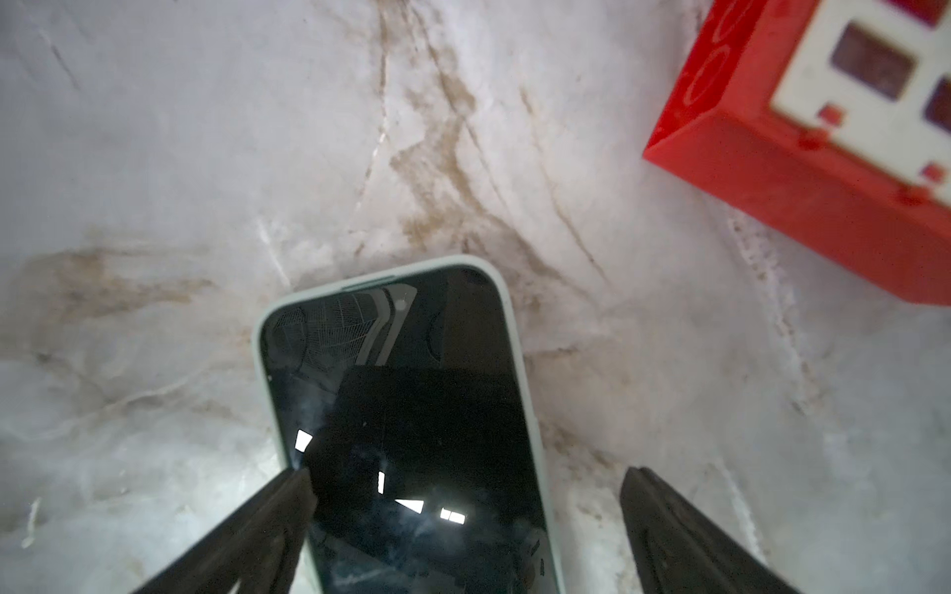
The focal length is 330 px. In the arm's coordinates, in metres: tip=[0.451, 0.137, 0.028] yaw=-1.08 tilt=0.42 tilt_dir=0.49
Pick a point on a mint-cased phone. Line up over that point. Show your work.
Mint-cased phone: pixel (411, 437)
Going straight down, the gripper lands at: (471, 479)
Error right in the picture ≈ -0.018 m
Error up in the picture ≈ 0.012 m
Picture right, in the arm's axes = (cos(yaw), sin(yaw)) = (cos(-1.08), sin(-1.08)) = (0.471, -0.882)
Picture up, in the arm's axes = (-sin(yaw), cos(yaw)) = (0.882, 0.471)
Move = error right * picture right + error up * picture up = -0.018 * (0.471, -0.882) + 0.012 * (0.882, 0.471) = (0.002, 0.022) m
Target = tip + move = (0.451, 0.137) + (0.002, 0.022) = (0.453, 0.159) m
Distance to move = sqrt(0.002^2 + 0.022^2) = 0.022 m
Lined up to begin with (within 0.02 m)? 0.022 >= 0.02, so no
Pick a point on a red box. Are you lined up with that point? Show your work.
Red box: pixel (803, 170)
Going straight down, the gripper lands at: (471, 479)
Error right in the picture ≈ 0.073 m
Error up in the picture ≈ 0.078 m
Picture right, in the arm's axes = (cos(yaw), sin(yaw)) = (cos(-1.08), sin(-1.08)) = (0.471, -0.882)
Picture up, in the arm's axes = (-sin(yaw), cos(yaw)) = (0.882, 0.471)
Move = error right * picture right + error up * picture up = 0.073 * (0.471, -0.882) + 0.078 * (0.882, 0.471) = (0.103, -0.028) m
Target = tip + move = (0.451, 0.137) + (0.103, -0.028) = (0.554, 0.109) m
Distance to move = sqrt(0.103^2 + (-0.028)^2) = 0.107 m
Lined up (within 0.02 m)? 0.107 >= 0.02, so no
